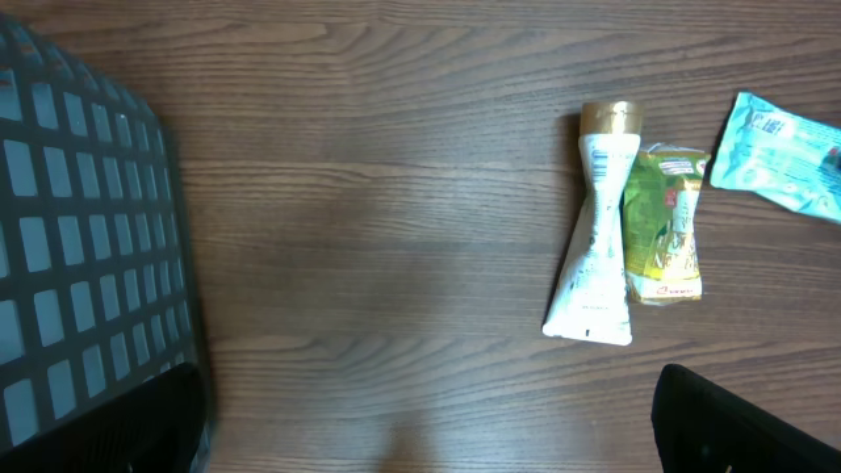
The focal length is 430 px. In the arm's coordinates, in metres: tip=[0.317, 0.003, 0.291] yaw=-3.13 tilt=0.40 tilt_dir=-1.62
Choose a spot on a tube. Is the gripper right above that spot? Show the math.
Tube: at (588, 309)
Going straight down, the gripper lands at: (412, 255)
Offset right in the image ≈ 0.156 m
Offset up in the image ≈ -0.044 m
Image right, in the arm's axes = (cos(yaw), sin(yaw)) = (cos(-3.13), sin(-3.13)) = (-1.000, -0.012)
Image up, in the arm's axes = (-sin(yaw), cos(yaw)) = (0.012, -1.000)
Move = offset right × image right + offset up × image up = 0.156 × (-1.000, -0.012) + (-0.044) × (0.012, -1.000) = (-0.157, 0.042) m
Goal = tip + move = (0.317, 0.003) + (-0.157, 0.042) = (0.160, 0.045) m
Distance to move = √((-0.157)² + 0.042²) = 0.163 m
Lined up (within 0.02 m)? 0.163 ≥ 0.02, so no
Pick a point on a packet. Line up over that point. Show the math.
Packet: at (778, 158)
Going straight down, the gripper lands at: (412, 255)
Offset right in the image ≈ 0.329 m
Offset up in the image ≈ 0.093 m
Image right, in the arm's axes = (cos(yaw), sin(yaw)) = (cos(-3.13), sin(-3.13)) = (-1.000, -0.012)
Image up, in the arm's axes = (-sin(yaw), cos(yaw)) = (0.012, -1.000)
Move = offset right × image right + offset up × image up = 0.329 × (-1.000, -0.012) + 0.093 × (0.012, -1.000) = (-0.328, -0.097) m
Goal = tip + move = (0.317, 0.003) + (-0.328, -0.097) = (-0.011, -0.094) m
Distance to move = √((-0.328)² + (-0.097)²) = 0.342 m
Lined up already (within 0.02 m)? 0.342 ≥ 0.02, so no
